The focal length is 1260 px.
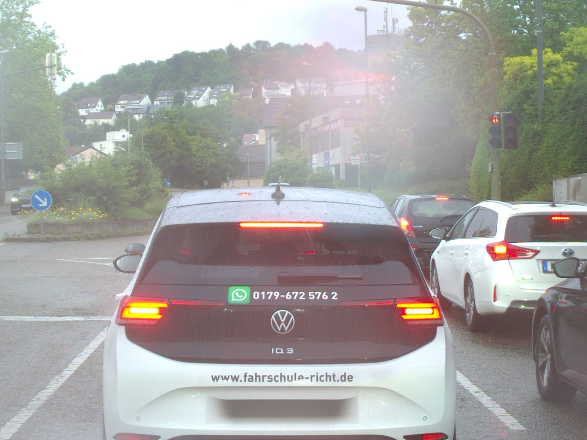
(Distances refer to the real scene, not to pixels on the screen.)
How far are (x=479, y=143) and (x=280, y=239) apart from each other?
122 ft

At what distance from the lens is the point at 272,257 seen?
583 centimetres

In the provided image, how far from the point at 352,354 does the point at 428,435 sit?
540mm

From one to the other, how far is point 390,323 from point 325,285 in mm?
343

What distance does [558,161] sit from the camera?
30815mm

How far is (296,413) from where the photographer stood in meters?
5.77

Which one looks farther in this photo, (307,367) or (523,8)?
(523,8)

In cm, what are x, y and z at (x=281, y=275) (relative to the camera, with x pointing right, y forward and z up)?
(-5, 580, -25)

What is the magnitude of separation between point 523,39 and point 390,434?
167 feet

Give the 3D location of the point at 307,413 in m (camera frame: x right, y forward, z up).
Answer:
(0.07, 5.73, -0.87)

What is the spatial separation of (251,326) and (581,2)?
165 feet

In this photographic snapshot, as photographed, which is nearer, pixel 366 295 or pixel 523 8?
pixel 366 295

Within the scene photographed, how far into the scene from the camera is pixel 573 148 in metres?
30.0

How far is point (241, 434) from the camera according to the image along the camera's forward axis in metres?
5.70

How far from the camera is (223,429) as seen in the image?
5.75m

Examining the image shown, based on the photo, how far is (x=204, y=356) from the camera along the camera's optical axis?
18.7 feet

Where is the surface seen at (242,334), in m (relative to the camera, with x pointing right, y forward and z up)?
(-0.24, 5.79, -0.52)

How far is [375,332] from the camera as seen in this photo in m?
5.89

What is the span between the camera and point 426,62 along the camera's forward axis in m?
57.8

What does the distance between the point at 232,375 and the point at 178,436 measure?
1.23 feet
